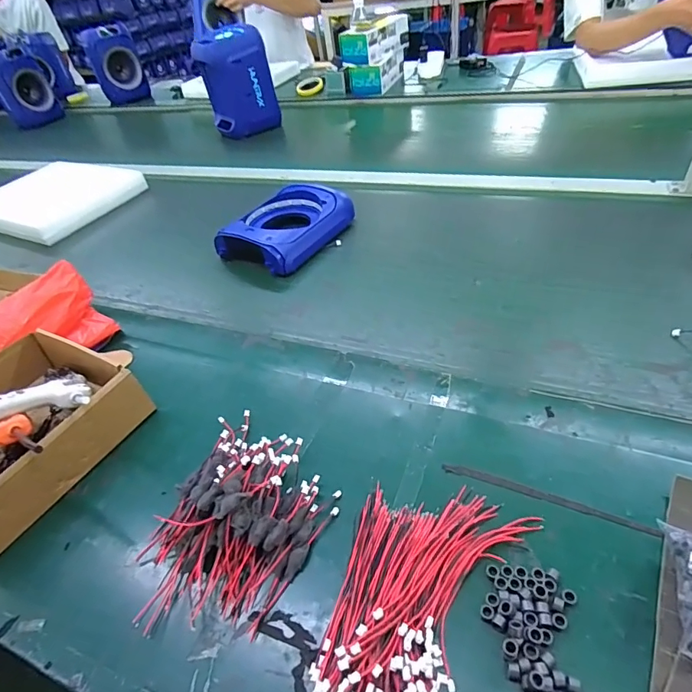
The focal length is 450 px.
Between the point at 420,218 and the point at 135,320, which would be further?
the point at 420,218

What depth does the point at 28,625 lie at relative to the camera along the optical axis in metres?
0.377

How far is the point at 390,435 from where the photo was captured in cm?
48.0

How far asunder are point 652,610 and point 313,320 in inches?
18.97

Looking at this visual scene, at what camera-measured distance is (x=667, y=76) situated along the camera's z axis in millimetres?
1022

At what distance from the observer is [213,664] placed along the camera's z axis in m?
0.341

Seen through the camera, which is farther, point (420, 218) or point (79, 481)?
point (420, 218)

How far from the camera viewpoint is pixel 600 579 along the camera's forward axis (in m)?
0.350

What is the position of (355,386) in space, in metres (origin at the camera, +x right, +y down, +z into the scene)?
(0.011, 0.049, 0.536)

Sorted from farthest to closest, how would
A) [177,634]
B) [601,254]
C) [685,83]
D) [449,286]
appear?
1. [685,83]
2. [601,254]
3. [449,286]
4. [177,634]

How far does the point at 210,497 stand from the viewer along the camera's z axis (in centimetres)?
39.5

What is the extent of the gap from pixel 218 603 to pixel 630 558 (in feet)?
1.093

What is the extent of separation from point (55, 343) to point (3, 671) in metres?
0.901

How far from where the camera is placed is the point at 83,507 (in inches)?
17.93

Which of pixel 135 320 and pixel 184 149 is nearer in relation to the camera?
pixel 135 320

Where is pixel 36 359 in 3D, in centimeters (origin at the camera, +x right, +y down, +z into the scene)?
(-39.5, 1.7, 57.3)

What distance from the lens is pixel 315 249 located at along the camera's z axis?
0.757 m

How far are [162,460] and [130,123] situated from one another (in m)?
1.561

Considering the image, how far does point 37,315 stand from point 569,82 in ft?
4.474

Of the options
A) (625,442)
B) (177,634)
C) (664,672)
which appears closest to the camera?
(664,672)

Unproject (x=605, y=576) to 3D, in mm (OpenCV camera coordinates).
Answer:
(203, 179, 351)

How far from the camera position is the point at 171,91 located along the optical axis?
1521mm

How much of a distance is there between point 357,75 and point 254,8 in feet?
1.721
